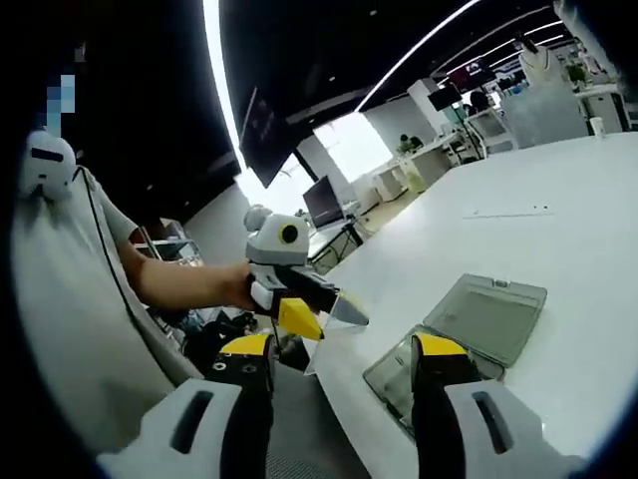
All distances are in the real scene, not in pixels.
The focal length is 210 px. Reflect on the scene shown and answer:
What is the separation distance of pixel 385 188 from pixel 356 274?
4.359 meters

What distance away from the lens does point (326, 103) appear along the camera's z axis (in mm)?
3825

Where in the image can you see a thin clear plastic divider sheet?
(349, 311)

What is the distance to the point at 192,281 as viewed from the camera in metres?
0.280

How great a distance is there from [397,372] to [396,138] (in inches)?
233.89

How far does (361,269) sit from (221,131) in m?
3.092

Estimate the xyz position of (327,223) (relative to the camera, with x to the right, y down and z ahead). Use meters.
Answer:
(-0.045, -0.107, 1.106)

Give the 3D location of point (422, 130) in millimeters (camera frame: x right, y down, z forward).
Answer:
(2565, -3370, 5251)

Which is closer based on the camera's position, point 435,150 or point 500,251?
point 500,251

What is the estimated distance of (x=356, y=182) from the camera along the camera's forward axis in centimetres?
492.2

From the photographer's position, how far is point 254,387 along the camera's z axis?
59mm

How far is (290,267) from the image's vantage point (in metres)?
0.259

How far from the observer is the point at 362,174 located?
4.951 m

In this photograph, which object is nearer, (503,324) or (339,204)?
(503,324)

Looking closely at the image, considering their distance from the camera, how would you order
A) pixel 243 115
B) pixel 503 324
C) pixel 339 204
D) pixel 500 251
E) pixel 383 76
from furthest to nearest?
pixel 383 76
pixel 243 115
pixel 339 204
pixel 500 251
pixel 503 324

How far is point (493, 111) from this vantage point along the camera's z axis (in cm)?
124.9

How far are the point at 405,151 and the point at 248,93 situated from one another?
3500 millimetres

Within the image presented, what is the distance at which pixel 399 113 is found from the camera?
16.796 feet
